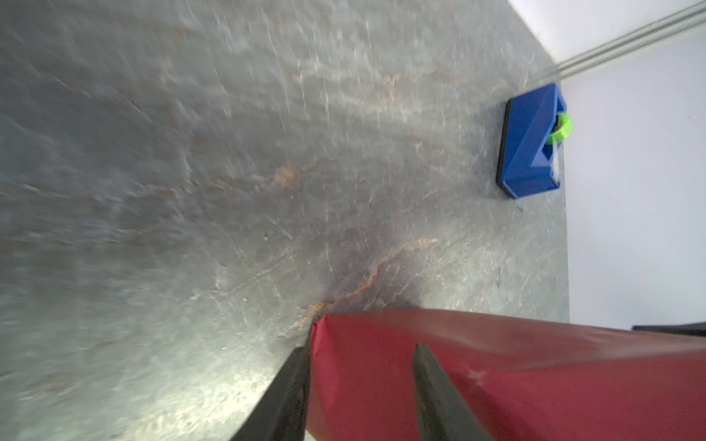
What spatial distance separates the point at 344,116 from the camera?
0.223 metres

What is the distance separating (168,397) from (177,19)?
20.7 cm

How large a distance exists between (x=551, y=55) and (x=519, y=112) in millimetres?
382

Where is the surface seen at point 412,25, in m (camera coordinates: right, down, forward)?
(0.067, -0.207, 0.283)

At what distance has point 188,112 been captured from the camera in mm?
154

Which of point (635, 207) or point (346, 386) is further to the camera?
point (635, 207)

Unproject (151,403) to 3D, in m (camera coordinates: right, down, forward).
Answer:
(-0.109, 0.093, 0.139)

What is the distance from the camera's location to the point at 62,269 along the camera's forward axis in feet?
0.402

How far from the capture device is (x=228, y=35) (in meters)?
0.170

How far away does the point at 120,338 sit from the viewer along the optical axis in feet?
0.437

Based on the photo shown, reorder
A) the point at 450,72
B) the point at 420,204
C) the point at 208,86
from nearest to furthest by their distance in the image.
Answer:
the point at 208,86, the point at 420,204, the point at 450,72

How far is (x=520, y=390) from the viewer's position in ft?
0.290

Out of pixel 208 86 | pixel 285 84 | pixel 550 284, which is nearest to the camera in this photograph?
pixel 208 86

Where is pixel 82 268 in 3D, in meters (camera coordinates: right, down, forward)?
(-0.133, 0.022, 0.126)

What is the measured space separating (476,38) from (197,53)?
1.252 ft

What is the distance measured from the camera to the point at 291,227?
190mm

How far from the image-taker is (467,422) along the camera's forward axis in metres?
0.061

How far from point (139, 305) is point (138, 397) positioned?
0.148ft

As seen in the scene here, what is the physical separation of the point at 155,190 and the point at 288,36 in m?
0.141

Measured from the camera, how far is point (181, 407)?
0.147 metres

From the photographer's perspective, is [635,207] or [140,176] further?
[635,207]

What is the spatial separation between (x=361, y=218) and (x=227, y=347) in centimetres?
13.4

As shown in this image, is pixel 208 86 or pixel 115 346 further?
pixel 208 86
